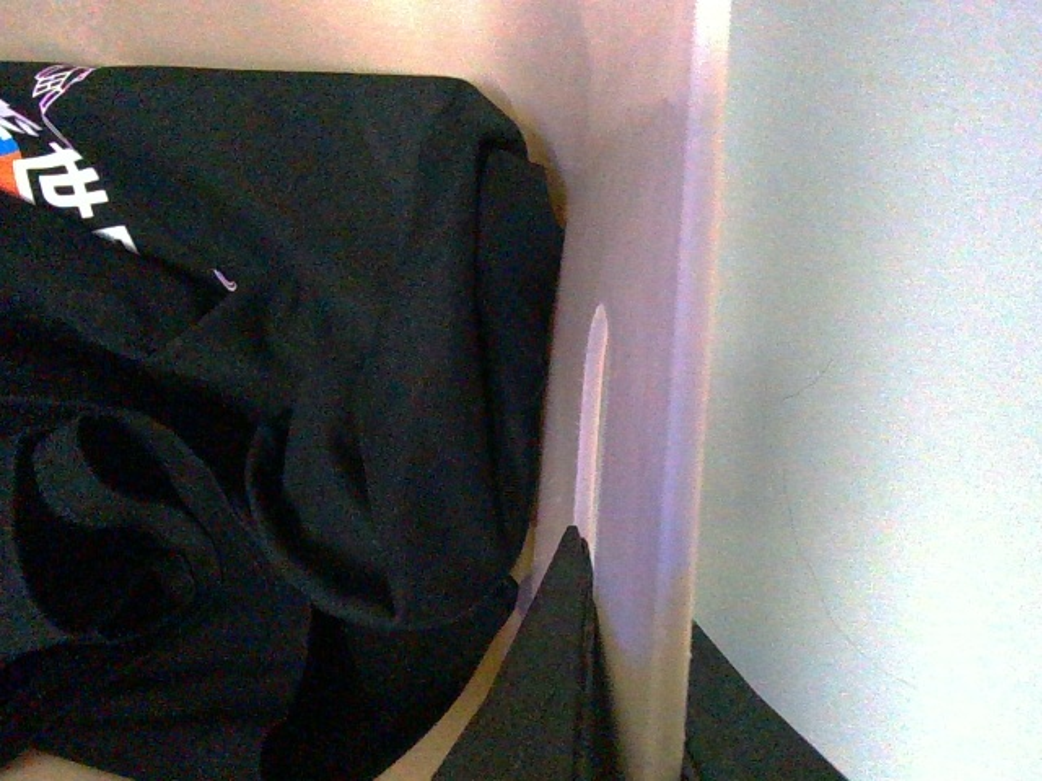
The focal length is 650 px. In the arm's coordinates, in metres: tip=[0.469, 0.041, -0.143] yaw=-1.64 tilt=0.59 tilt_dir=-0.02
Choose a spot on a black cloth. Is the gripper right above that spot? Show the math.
Black cloth: pixel (272, 391)
Where the gripper would land: (552, 477)
Error right in the picture ≈ -0.096 m
Error up in the picture ≈ 0.031 m
Picture right, in the arm's axes = (cos(yaw), sin(yaw)) = (cos(-1.64), sin(-1.64)) = (-0.069, -0.998)
Picture up, in the arm's axes = (-sin(yaw), cos(yaw)) = (0.998, -0.069)
Move = error right · picture right + error up · picture up = -0.096 · (-0.069, -0.998) + 0.031 · (0.998, -0.069) = (0.038, 0.094) m
New position = tip + move = (0.469, 0.041) + (0.038, 0.094) = (0.507, 0.135) m
Length of the move = √(0.038² + 0.094²) = 0.101 m
Lined up (within 0.02 m)? 0.101 ≥ 0.02, so no
